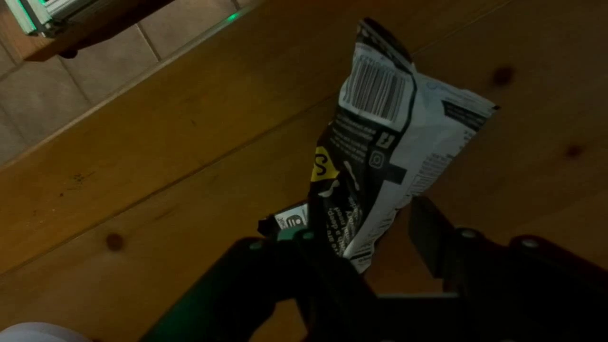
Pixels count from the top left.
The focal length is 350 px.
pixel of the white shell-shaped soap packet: Not in view.
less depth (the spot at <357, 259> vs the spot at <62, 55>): spot at <357, 259>
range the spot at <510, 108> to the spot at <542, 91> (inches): 0.9
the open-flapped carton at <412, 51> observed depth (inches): No open-flapped carton in view.
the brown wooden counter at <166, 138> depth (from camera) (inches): 11.1
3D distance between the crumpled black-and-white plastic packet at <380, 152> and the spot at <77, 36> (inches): 16.4
